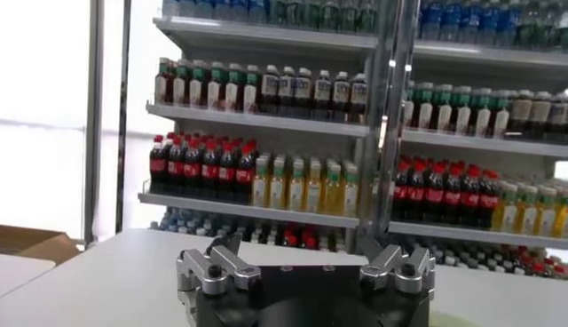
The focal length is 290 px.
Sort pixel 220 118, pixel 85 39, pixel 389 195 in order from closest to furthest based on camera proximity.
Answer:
pixel 389 195, pixel 220 118, pixel 85 39

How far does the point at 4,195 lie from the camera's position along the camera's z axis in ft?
6.59

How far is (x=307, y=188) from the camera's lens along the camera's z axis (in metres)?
1.17

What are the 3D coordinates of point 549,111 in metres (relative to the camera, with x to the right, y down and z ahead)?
(1.030, -0.218, 1.125)

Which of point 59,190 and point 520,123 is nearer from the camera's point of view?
point 520,123

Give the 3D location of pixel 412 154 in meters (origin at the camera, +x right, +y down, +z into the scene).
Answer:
(0.630, -0.068, 1.435)

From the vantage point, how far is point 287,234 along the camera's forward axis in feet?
4.02

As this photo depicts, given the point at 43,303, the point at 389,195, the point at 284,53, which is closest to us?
the point at 43,303

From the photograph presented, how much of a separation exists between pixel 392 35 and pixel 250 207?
0.81 m

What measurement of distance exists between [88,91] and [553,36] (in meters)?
2.36

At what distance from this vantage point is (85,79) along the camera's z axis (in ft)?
6.14

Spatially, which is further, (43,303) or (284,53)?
(284,53)

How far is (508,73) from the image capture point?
1.29 meters

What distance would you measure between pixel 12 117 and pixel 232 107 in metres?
1.77

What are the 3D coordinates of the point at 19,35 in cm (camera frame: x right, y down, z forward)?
(-167.9, -83.7, 184.9)

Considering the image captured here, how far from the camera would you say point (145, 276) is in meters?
0.46

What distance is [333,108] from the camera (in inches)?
46.18

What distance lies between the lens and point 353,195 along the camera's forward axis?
3.770 feet

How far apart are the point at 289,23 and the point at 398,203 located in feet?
2.76

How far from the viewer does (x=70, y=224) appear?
2018mm

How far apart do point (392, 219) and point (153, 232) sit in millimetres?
882

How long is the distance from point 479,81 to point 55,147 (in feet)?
8.37

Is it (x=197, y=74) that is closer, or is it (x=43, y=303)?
(x=43, y=303)
